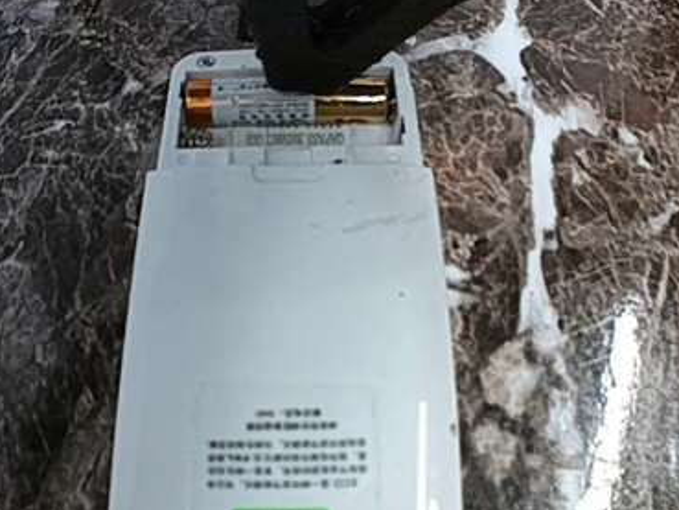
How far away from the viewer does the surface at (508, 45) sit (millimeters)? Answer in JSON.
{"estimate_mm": 152}
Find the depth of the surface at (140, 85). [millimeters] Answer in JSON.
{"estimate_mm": 150}
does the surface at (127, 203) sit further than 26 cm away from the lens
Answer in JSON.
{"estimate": false}
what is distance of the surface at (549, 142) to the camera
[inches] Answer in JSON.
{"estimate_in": 5.4}
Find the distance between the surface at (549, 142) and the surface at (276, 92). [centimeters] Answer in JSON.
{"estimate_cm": 6.2}
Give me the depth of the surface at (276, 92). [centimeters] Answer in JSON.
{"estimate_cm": 12.9}
